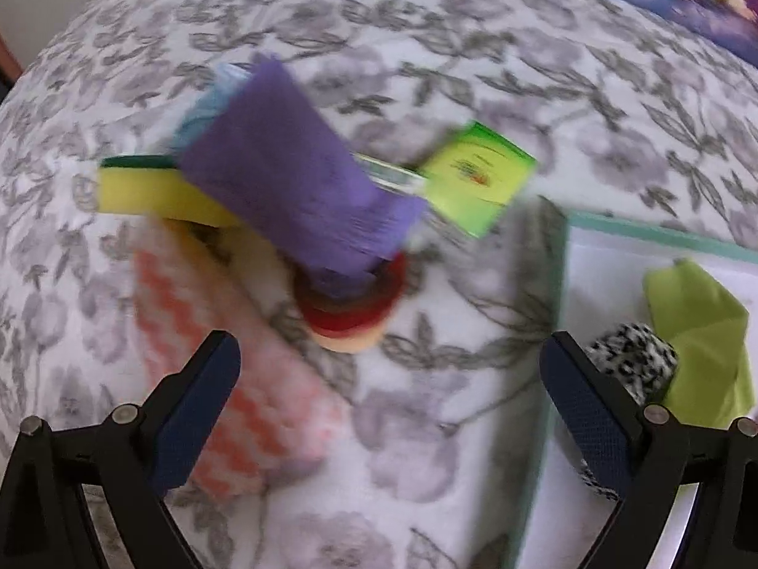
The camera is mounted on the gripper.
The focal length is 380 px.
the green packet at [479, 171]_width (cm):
5
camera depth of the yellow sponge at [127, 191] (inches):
6
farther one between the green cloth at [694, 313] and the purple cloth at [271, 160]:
green cloth
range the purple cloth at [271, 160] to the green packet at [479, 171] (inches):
4
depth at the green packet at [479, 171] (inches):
8
